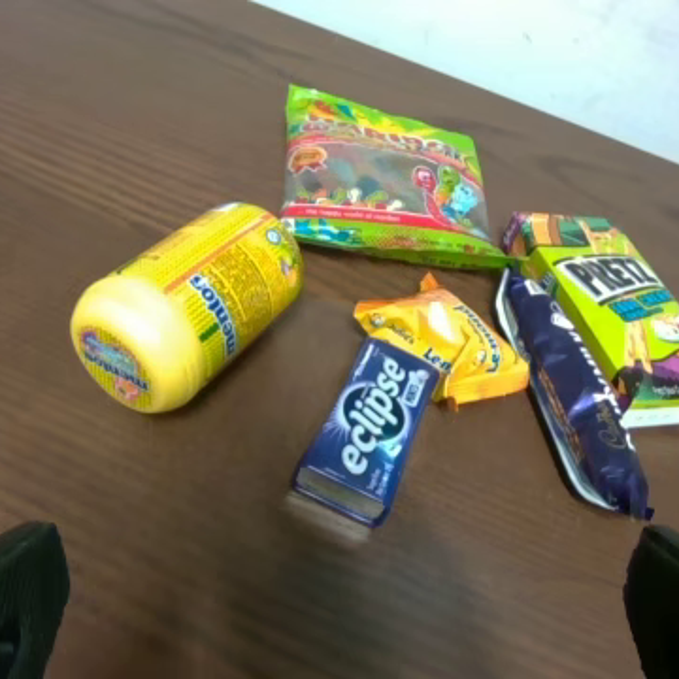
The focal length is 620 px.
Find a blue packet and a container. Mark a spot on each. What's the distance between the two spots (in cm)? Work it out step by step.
Blue packet: pixel (357, 455), depth ≈ 23.8 cm
Container: pixel (168, 317), depth ≈ 22.1 cm
Difference across the image ≈ 8.6 cm
Depth difference = 23.8 - 22.1 = 1.7 cm
Total distance = √(difference across the image² + depth difference²) = √(8.6² + 1.7²) = 8.8 cm
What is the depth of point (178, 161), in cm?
37.6
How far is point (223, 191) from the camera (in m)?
0.37
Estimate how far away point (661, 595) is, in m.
0.09
